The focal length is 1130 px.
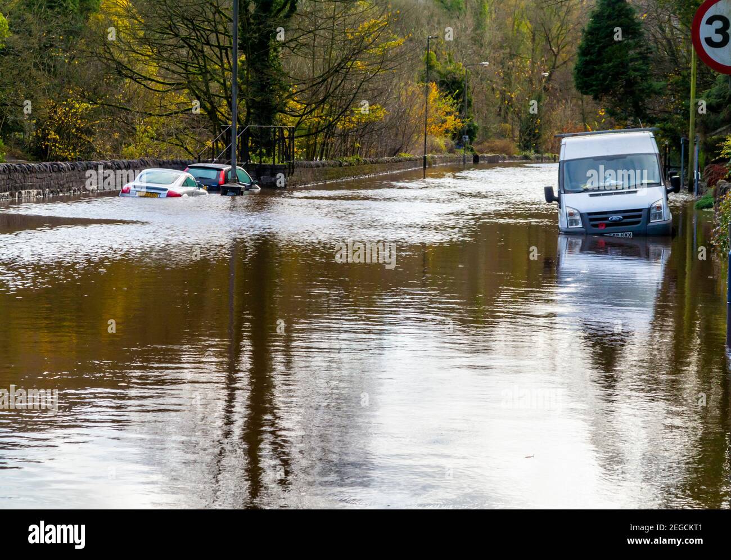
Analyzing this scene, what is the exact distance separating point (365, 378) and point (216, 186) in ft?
95.3

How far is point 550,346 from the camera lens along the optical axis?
10859mm

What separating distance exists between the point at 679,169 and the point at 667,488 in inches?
1907

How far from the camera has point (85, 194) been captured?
35500 millimetres

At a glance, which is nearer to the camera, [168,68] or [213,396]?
[213,396]

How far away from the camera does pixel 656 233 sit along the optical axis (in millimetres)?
23328

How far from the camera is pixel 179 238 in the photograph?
70.9ft

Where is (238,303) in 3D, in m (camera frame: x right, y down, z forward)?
(-1.52, 0.28, 13.57)

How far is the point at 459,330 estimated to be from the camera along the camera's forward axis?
11.8m

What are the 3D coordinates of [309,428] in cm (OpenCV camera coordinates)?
(-38, 100, 761)

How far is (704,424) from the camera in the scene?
7.82m

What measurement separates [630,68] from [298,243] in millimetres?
43085

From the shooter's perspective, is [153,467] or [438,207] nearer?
[153,467]

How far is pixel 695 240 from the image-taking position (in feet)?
74.8

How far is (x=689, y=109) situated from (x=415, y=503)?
1733 inches

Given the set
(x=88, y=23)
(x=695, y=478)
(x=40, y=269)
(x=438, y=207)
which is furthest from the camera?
(x=88, y=23)

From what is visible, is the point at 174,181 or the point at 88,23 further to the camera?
the point at 88,23

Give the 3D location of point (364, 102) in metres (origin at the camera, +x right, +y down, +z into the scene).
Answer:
(-0.04, -8.93, 56.97)

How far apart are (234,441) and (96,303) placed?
6515 millimetres

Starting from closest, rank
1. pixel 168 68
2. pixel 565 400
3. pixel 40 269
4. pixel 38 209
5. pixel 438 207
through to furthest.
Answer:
1. pixel 565 400
2. pixel 40 269
3. pixel 38 209
4. pixel 438 207
5. pixel 168 68

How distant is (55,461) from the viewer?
6707 millimetres

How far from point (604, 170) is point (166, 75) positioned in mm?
31236

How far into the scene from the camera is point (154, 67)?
50.3 m
